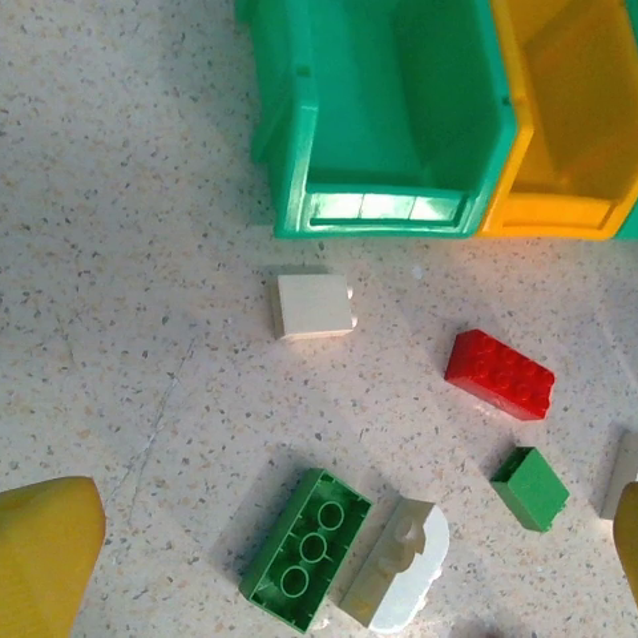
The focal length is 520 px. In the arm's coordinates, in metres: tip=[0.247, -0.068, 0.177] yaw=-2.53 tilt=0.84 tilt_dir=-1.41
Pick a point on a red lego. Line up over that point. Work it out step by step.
Red lego: pixel (487, 368)
Going straight down, the gripper lands at: (199, 475)
Offset right in the image ~ 0.151 m
Offset up in the image ~ 0.059 m
Image right, in the arm's axes = (cos(yaw), sin(yaw)) = (cos(-2.53), sin(-2.53)) = (-0.819, -0.574)
Image up, in the arm's axes = (-sin(yaw), cos(yaw)) = (0.574, -0.819)
Move = offset right * image right + offset up * image up = 0.151 * (-0.819, -0.574) + 0.059 * (0.574, -0.819) = (-0.090, -0.135) m
Target = tip + move = (0.247, -0.068) + (-0.090, -0.135) = (0.157, -0.203) m
Distance to move = sqrt((-0.090)**2 + (-0.135)**2) = 0.162 m
Lined up before moving (within 0.02 m)? 0.162 >= 0.02, so no
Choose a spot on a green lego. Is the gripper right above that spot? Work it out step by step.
Green lego: pixel (291, 572)
Going straight down, the gripper lands at: (199, 475)
Offset right in the image ~ 0.042 m
Offset up in the image ~ -0.041 m
Image right, in the arm's axes = (cos(yaw), sin(yaw)) = (cos(-2.53), sin(-2.53)) = (-0.819, -0.574)
Image up, in the arm's axes = (-sin(yaw), cos(yaw)) = (0.574, -0.819)
Move = offset right * image right + offset up * image up = 0.042 * (-0.819, -0.574) + (-0.041) * (0.574, -0.819) = (-0.058, 0.009) m
Target = tip + move = (0.247, -0.068) + (-0.058, 0.009) = (0.189, -0.059) m
Distance to move = sqrt((-0.058)**2 + 0.009**2) = 0.059 m
Lined up (within 0.02 m)? 0.059 >= 0.02, so no
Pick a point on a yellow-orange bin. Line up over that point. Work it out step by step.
Yellow-orange bin: pixel (590, 145)
Going straight down, the gripper lands at: (199, 475)
Offset right in the image ~ 0.240 m
Offset up in the image ~ 0.218 m
Image right, in the arm's axes = (cos(yaw), sin(yaw)) = (cos(-2.53), sin(-2.53)) = (-0.819, -0.574)
Image up, in the arm's axes = (-sin(yaw), cos(yaw)) = (0.574, -0.819)
Move = offset right * image right + offset up * image up = 0.240 * (-0.819, -0.574) + 0.218 * (0.574, -0.819) = (-0.071, -0.316) m
Target = tip + move = (0.247, -0.068) + (-0.071, -0.316) = (0.176, -0.384) m
Distance to move = sqrt((-0.071)**2 + (-0.316)**2) = 0.324 m
Lined up before moving (within 0.02 m)? 0.324 >= 0.02, so no
